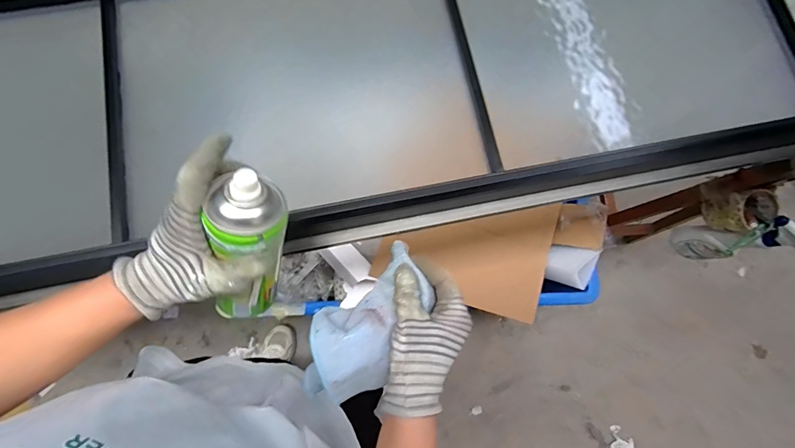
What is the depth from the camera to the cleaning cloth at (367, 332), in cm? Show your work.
Edge pixels: (305, 391), (429, 281)
Actual size parallel to the image plane ≈ 15.9 cm
Size in pixels = √((429 − 305)² + (391 − 281)²) = 166 px
Focal length ≈ 390 px
Distance = focal length × actual size / size in pixels = 390 × 15.9 / 166 = 37.4 cm
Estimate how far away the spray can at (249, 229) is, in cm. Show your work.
Edge pixels: (236, 169), (261, 315)
Actual size parallel to the image plane ≈ 13.2 cm
Size in pixels = √((261 − 236)² + (315 − 169)²) = 148 px
Distance = focal length × actual size / size in pixels = 390 × 13.2 / 148 = 34.8 cm
